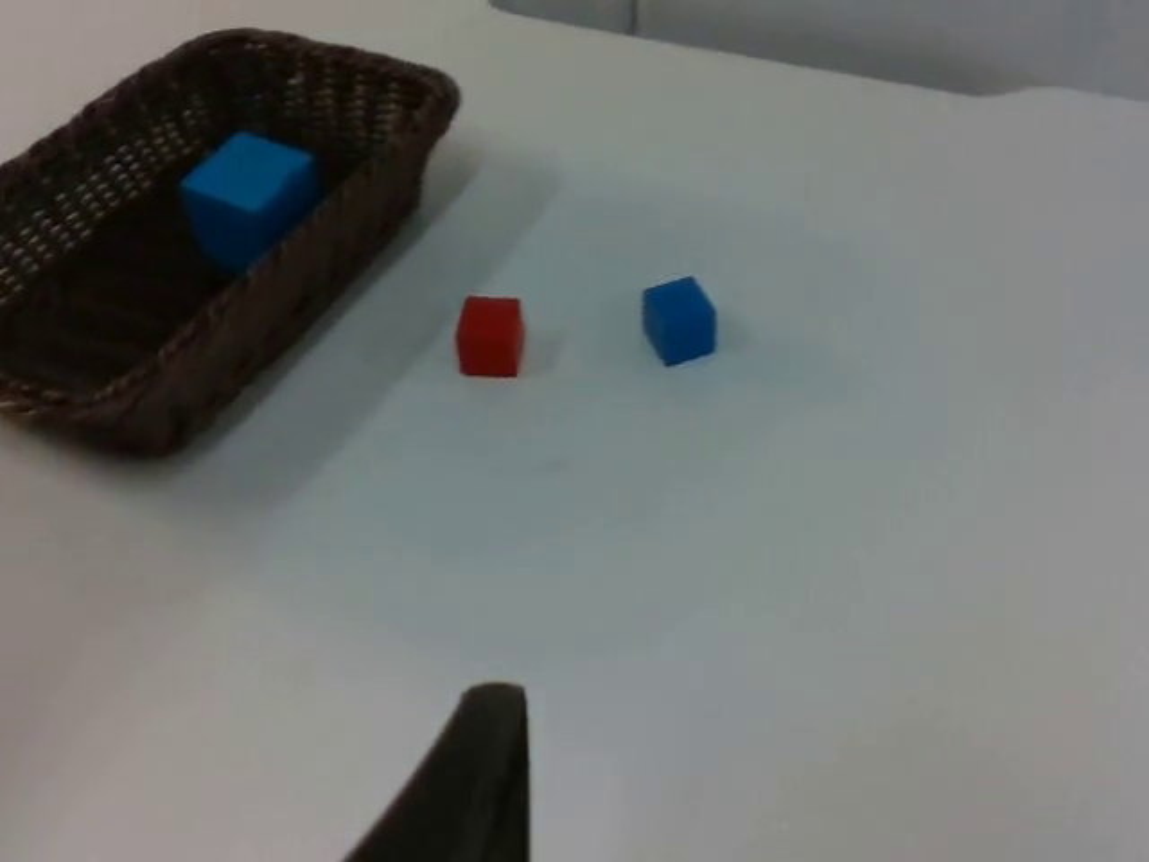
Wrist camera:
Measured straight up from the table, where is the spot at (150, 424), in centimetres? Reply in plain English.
Its height is 4.1 cm.
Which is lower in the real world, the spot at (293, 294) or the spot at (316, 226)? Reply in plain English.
It's the spot at (293, 294).
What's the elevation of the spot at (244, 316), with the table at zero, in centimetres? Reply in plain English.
Its height is 6.0 cm.
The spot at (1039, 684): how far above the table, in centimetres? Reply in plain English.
It's 0.0 cm up.
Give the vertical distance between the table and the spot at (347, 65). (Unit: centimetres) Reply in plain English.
Its height is 6.7 cm.
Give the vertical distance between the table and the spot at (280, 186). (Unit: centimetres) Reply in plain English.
It's 6.6 cm up.
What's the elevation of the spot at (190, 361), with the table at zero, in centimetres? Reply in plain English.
Its height is 6.4 cm.
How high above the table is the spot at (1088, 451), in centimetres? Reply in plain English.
Its height is 0.0 cm.
